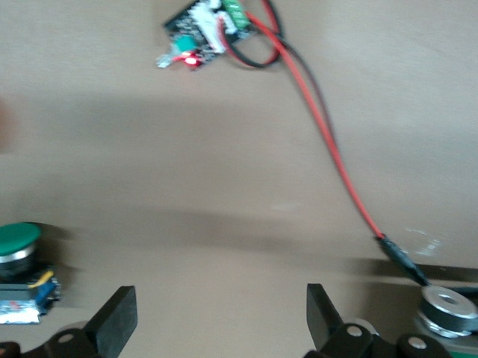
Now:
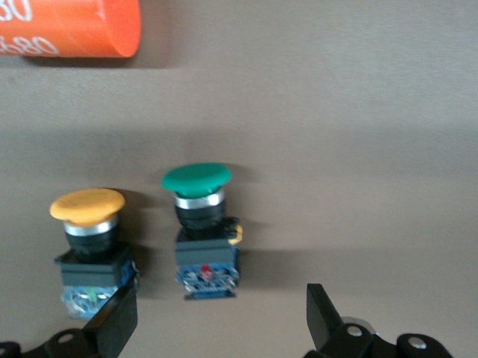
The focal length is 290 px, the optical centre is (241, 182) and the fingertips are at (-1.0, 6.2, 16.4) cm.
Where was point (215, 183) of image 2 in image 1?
[22, 243]
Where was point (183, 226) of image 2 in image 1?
out of view
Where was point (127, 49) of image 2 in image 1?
out of view
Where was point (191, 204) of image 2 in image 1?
[4, 259]
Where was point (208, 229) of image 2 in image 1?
[19, 274]
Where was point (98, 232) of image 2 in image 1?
out of view
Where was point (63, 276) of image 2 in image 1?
out of view
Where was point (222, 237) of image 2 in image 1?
[23, 282]
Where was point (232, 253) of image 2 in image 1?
[41, 291]
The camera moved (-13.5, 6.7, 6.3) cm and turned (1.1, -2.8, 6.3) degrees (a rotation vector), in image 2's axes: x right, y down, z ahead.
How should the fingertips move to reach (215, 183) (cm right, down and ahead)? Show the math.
Same point in image 1: (22, 243)
Lens distortion: small
Without the rotation = (22, 243) rotated by (-1.1, 2.8, -6.3) degrees = (50, 269)
Parallax in x = 50 − 215 = -165 px
Pixels from centre = 50 − 241 = -191 px
Depth = (focal length × move right − pixels from centre × move ahead) / parallax = (290 × (-13.5) − (-191) × 6.3) / (-165) = (-3915 − (-1203.3)) / (-165) = -2711.7 / (-165) = 16.4 cm
Right of the camera = (x − centre x) × depth / focal length = (215 − 241) × 16.4 / 290 = -1.5 cm
Down from the camera = (y − centre y) × depth / focal length = (183 − 182) × 16.4 / 290 = 0.1 cm
Offset = (right, down, depth) − fingertips = (-1.5, 0.1, 16.4) − (-1.0, 6.2, 16.4) = (-0.5, -6.1, 0.0) cm
Would the fingertips close on that exact spot? no
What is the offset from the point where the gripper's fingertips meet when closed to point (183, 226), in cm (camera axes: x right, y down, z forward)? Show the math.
Same point in image 1: out of view, so can't triangulate
Depth ≈ 16.6 cm
Right of the camera = (x − centre x) × depth / focal length = (183 − 241) × 16.6 / 290 = -3.3 cm
Down from the camera = (y − centre y) × depth / focal length = (226 − 182) × 16.6 / 290 = 2.5 cm
Offset = (right, down, depth) − fingertips = (-3.3, 2.5, 16.6) − (-1.0, 6.2, 16.4) = (-2.3, -3.7, 0.2) cm
Would the fingertips close on that exact spot? no
